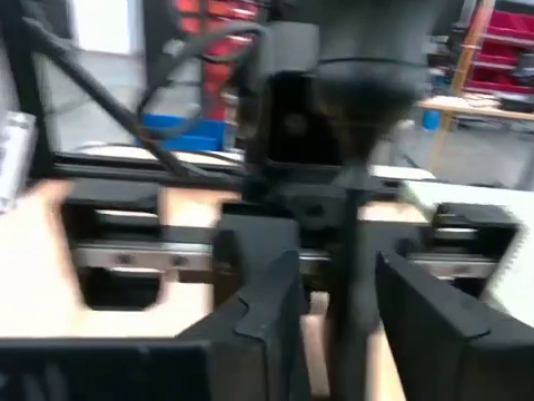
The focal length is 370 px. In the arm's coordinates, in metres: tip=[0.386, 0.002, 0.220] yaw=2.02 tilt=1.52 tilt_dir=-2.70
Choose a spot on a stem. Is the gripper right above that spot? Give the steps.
Stem: pixel (354, 277)
Going straight down, the gripper lands at: (333, 289)
Gap right in the image ≈ 0.007 m
Gap up in the image ≈ 0.002 m
Image right, in the arm's axes = (cos(yaw), sin(yaw)) = (cos(2.02), sin(2.02)) = (-0.434, 0.901)
Image up, in the arm's axes = (-sin(yaw), cos(yaw)) = (-0.901, -0.434)
Move = gap right × image right + gap up × image up = 0.007 × (-0.434, 0.901) + 0.002 × (-0.901, -0.434) = (-0.005, 0.005) m
Target = tip + move = (0.386, 0.002) + (-0.005, 0.005) = (0.381, 0.007) m
Distance to move = √((-0.005)² + 0.005²) = 0.007 m
Lined up (within 0.02 m)? 0.007 < 0.02, so yes
